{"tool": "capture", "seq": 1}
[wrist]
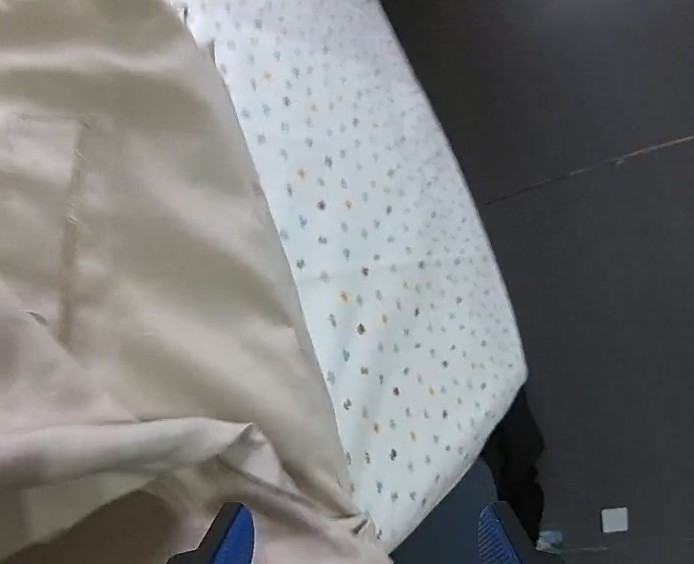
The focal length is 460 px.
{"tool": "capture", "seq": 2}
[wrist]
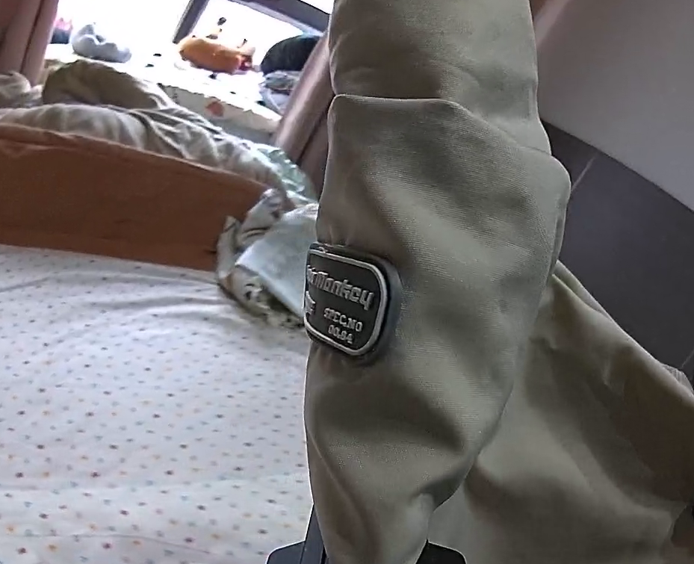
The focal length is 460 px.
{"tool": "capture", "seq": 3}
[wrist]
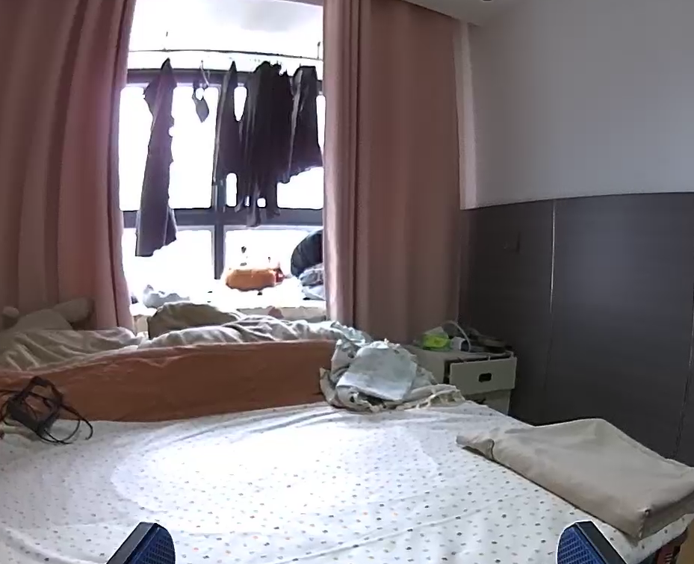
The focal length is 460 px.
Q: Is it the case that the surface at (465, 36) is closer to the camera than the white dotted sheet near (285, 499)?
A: No
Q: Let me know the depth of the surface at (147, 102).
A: 2266 mm
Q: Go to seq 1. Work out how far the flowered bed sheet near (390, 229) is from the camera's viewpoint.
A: 363 mm
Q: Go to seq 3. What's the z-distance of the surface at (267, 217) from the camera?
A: 2624 mm
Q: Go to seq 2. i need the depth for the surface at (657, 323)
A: 1215 mm
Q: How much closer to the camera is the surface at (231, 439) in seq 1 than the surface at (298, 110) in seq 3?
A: 2374 mm
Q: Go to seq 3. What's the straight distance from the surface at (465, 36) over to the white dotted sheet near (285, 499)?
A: 2774 mm
